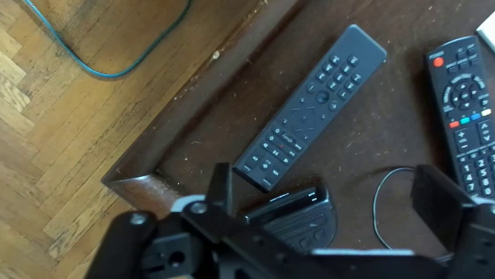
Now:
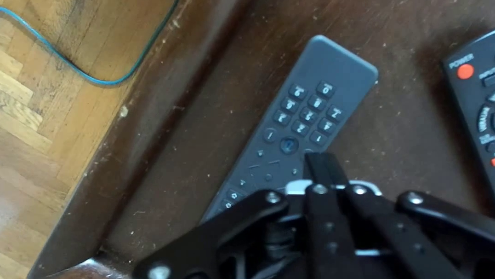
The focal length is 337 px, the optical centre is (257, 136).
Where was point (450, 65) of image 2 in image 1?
[430, 57]
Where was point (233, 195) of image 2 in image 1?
[277, 130]
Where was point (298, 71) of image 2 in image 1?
[337, 46]
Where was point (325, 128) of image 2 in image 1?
[349, 87]
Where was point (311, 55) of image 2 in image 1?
[347, 37]
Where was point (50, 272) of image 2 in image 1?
[123, 177]
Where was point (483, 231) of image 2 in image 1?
on the gripper
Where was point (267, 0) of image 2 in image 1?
[319, 0]
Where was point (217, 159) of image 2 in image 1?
[264, 106]
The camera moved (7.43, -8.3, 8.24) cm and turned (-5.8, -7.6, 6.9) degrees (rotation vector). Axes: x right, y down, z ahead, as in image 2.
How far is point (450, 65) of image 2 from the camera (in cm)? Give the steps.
In image 1: (430, 57)
Lens distortion: small
With the camera's turn undone = (430, 57) rotated by (5.8, 7.6, -6.9) degrees = (484, -14)
Parallax in y = -14 - 65 = -79 px
Pixels from centre = -14 - 136 = -150 px
Depth = (focal length × move down - pixels from centre × move ahead) / parallax = (337 × (-8.3) - (-150) × 8.24) / (-79) = (-2797.1 - (-1236)) / (-79) = -1561.1 / (-79) = 19.8 cm
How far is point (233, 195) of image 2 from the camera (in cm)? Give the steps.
In image 1: (277, 130)
Lens distortion: small
With the camera's turn undone = (277, 130) rotated by (5.8, 7.6, -6.9) degrees = (320, 90)
Parallax in y = 90 - 195 = -105 px
Pixels from centre = 90 - 136 = -46 px
Depth = (focal length × move down - pixels from centre × move ahead) / parallax = (337 × (-8.3) - (-46) × 8.24) / (-105) = (-2797.1 - (-379.04)) / (-105) = -2418.06 / (-105) = 23.0 cm
